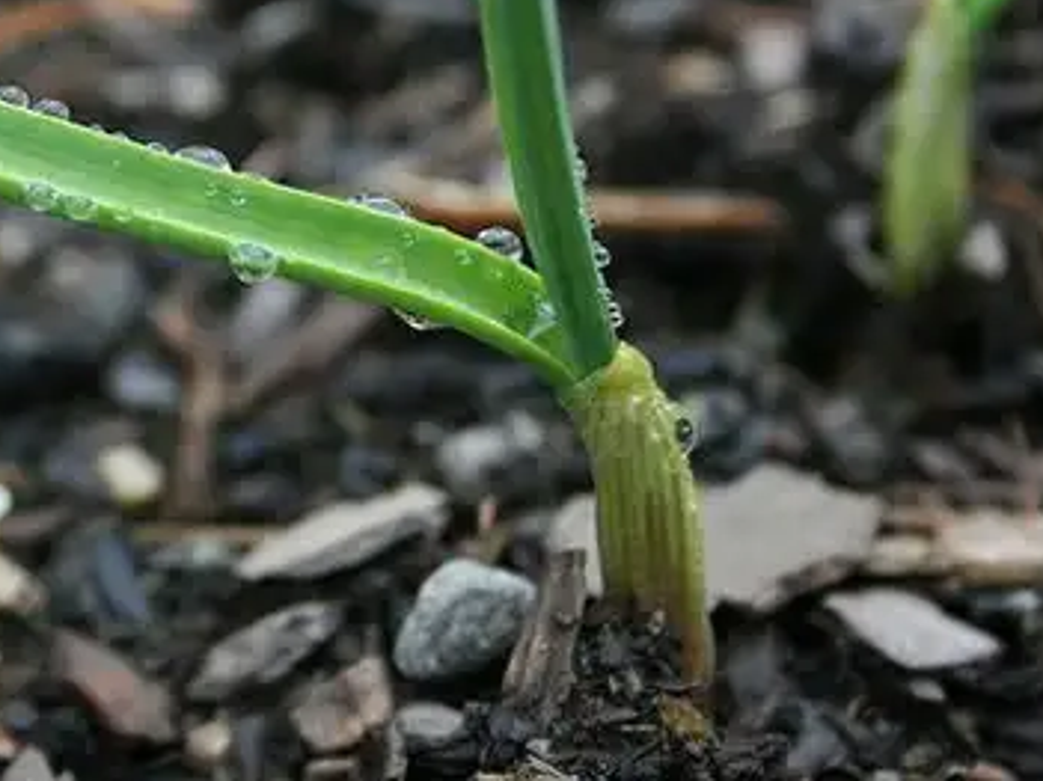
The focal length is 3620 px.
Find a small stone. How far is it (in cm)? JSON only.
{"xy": [759, 536], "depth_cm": 24.9}
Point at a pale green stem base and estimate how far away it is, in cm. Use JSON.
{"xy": [646, 503], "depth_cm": 22.4}
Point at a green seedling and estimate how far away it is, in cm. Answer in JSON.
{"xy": [280, 215], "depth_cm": 21.5}
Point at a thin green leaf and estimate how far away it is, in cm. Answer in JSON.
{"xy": [84, 170], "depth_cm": 21.5}
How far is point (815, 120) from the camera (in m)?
0.29
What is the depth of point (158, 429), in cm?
27.5
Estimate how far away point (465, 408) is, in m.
0.27
